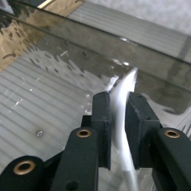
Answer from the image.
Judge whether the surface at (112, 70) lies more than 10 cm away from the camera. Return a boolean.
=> true
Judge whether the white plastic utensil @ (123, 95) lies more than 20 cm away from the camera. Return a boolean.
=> false
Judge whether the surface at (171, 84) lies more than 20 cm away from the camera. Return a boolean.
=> false
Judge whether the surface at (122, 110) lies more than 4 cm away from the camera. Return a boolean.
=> true
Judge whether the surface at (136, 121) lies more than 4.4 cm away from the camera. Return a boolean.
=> true
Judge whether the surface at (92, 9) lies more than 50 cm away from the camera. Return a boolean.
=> false
